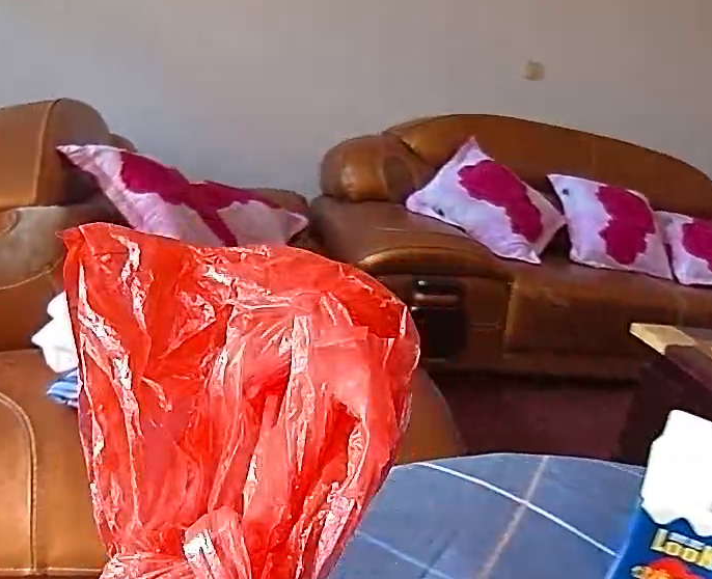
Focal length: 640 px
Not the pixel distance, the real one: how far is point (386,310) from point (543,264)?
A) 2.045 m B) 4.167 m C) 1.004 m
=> A)
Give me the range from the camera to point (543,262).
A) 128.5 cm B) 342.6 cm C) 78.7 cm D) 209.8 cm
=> D)
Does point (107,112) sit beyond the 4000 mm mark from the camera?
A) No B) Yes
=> A)
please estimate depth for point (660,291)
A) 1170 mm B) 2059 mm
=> B)
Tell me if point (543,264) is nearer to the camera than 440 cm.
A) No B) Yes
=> B)
